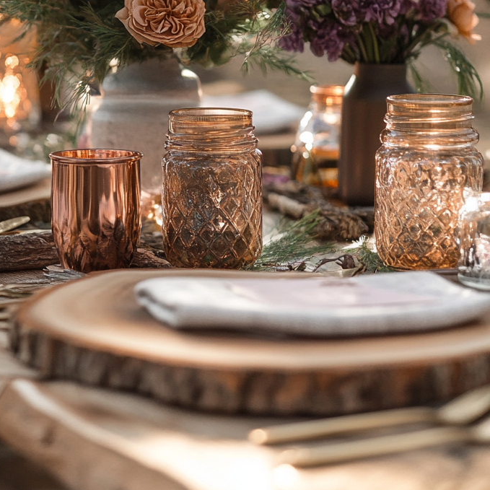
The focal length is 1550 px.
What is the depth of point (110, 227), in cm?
116.9
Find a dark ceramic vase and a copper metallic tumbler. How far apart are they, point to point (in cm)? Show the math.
Dark ceramic vase: pixel (366, 127), depth ~ 138.5 cm
Copper metallic tumbler: pixel (95, 207), depth ~ 116.2 cm
Offset across the image ~ 23.6 cm
Depth offset = 138.5 - 116.2 = 22.3 cm
Straight-line distance = sqrt(offset across the image**2 + depth offset**2) = sqrt(23.6**2 + 22.3**2) = 32.5 cm
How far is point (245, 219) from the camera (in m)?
1.192
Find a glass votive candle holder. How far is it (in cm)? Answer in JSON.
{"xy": [211, 190], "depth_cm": 118.2}
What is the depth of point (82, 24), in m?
1.336
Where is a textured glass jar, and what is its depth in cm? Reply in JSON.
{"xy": [424, 178], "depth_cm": 118.1}
